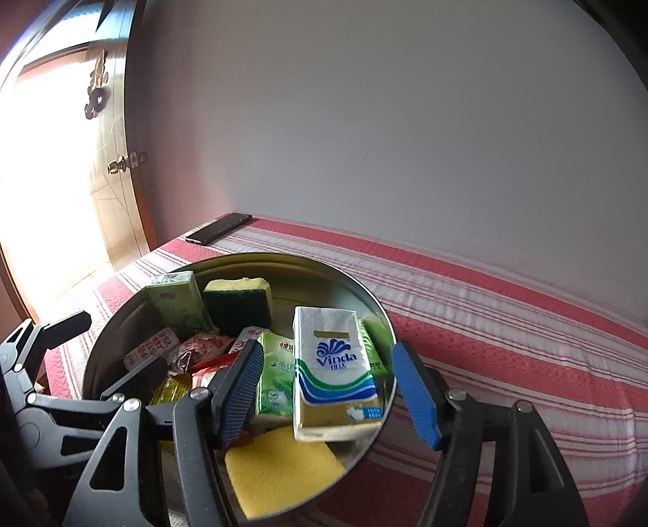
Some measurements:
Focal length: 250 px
(1) Is the black phone at <219, 229> more remote from the camera than the white Vinda tissue pack at <336, 365>? True or false?
Solution: true
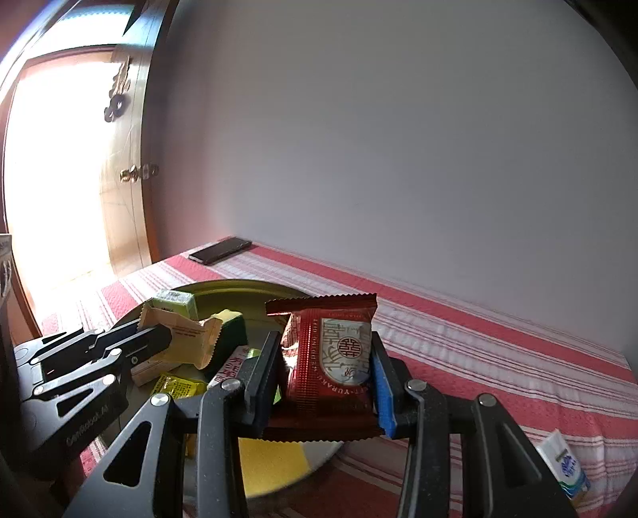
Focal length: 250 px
(2) Is the surface at <425, 310> more remote from the camera than the red snack packet at <335, 355>? True or false?
Solution: true
